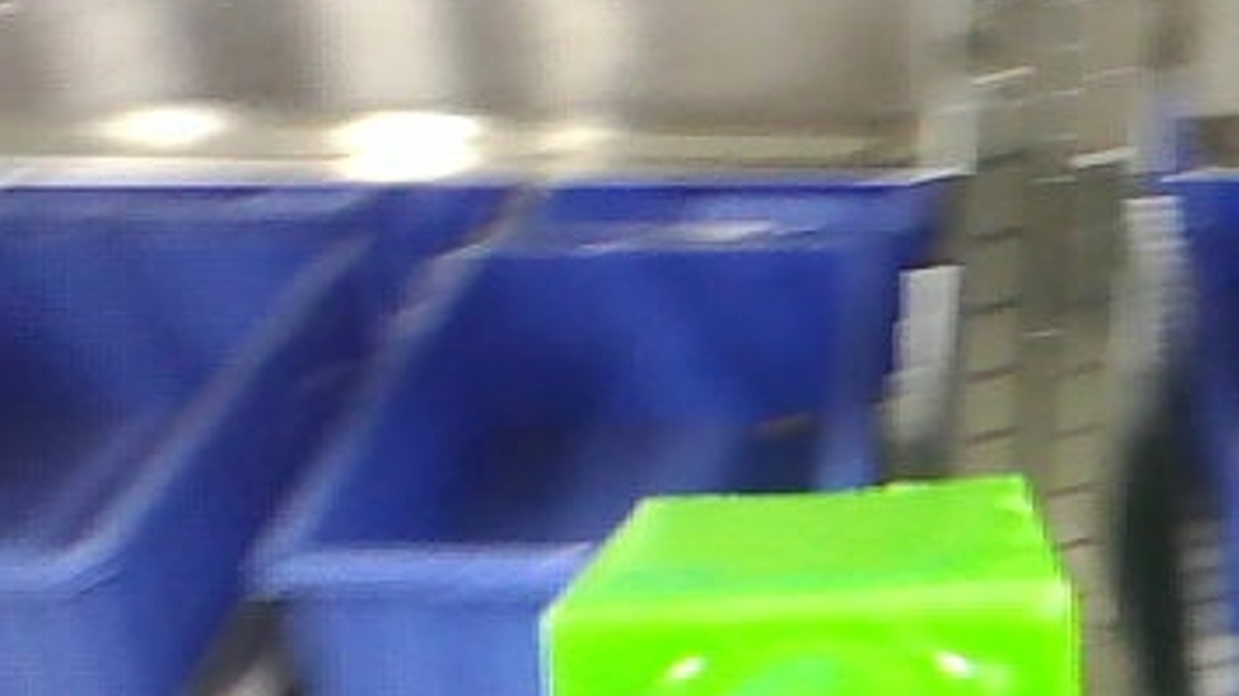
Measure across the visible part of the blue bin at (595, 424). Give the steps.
Real size ≈ 39.0 cm
Opposite edges: (297, 663), (820, 246)
Apparent size = √((820 - 297)² + (663 - 246)²) = 669 px
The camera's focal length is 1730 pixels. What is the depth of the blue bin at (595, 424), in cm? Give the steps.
Distance = focal length × real size / apparent size = 1730 × 39.0 / 669 = 100.9 cm
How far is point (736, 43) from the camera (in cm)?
78.6
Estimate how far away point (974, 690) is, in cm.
10.1
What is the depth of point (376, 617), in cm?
97.7
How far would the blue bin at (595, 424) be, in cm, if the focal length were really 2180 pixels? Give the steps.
Distance = focal length × real size / apparent size = 2180 × 39.0 / 669 = 127.1 cm
